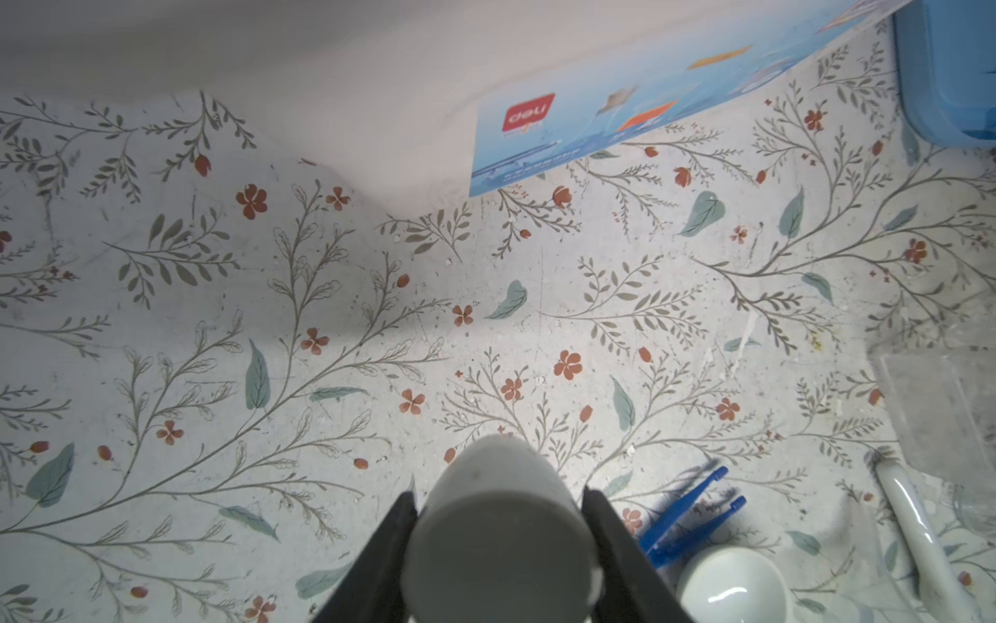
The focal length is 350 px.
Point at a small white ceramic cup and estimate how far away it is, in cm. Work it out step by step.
Position in the image: (731, 585)
Endpoints: (678, 584), (786, 584)
Span in the image = 786 - 678 = 108 px
Physical span ≈ 6.1 cm
Distance = focal length * physical span / span in the image = 350 * 6.1 / 108 = 19.8 cm
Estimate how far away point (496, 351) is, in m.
0.205
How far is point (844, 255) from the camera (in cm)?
22.6
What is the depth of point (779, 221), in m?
0.222
